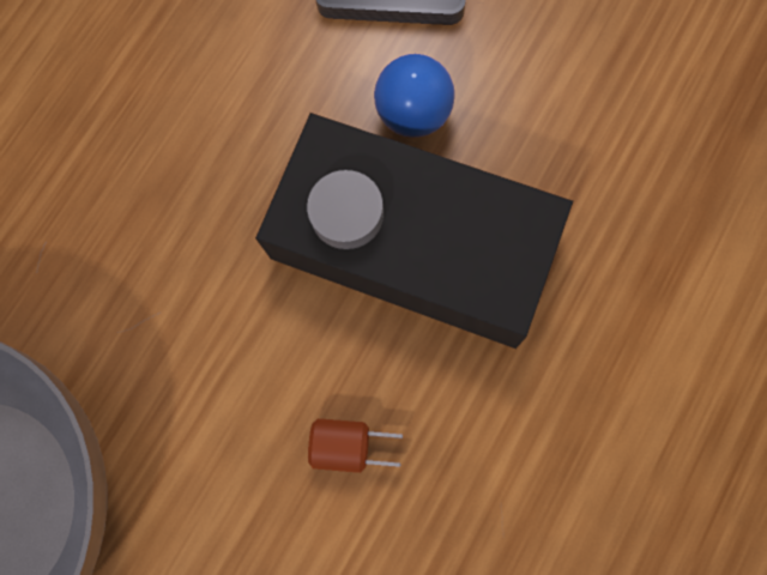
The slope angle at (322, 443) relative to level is 0 deg.
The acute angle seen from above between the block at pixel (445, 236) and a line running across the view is 21 deg.
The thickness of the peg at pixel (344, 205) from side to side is 0.033 meters.
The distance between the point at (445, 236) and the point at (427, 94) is 0.070 meters.
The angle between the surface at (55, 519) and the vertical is 90 deg.
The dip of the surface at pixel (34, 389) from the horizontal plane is 43 deg.
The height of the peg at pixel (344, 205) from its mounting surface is 0.011 meters.
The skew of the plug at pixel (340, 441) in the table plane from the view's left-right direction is 5 deg.
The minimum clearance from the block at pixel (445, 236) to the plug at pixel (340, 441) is 0.057 meters.
